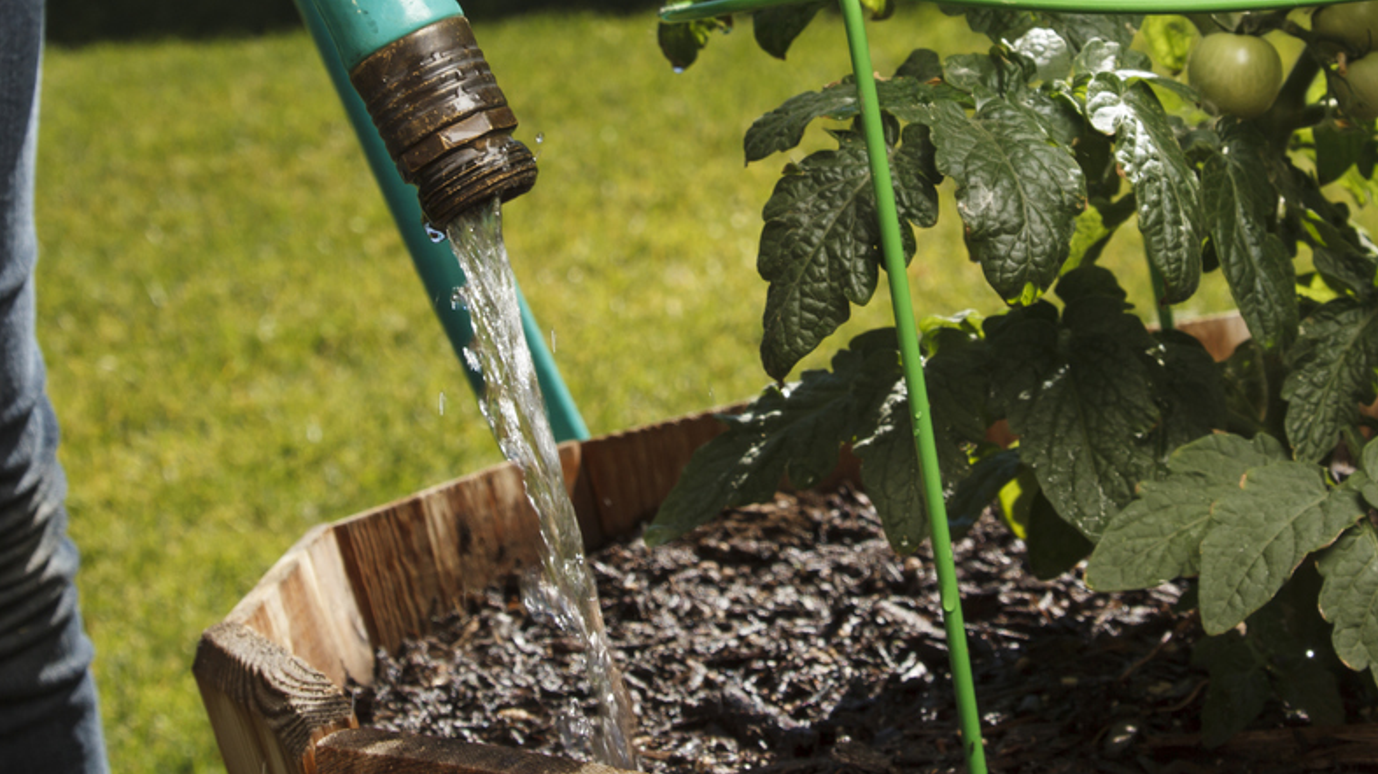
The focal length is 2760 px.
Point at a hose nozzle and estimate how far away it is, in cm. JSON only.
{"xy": [445, 121], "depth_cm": 57.2}
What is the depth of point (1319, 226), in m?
0.744
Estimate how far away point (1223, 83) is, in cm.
69.8
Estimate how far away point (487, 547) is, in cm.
89.9
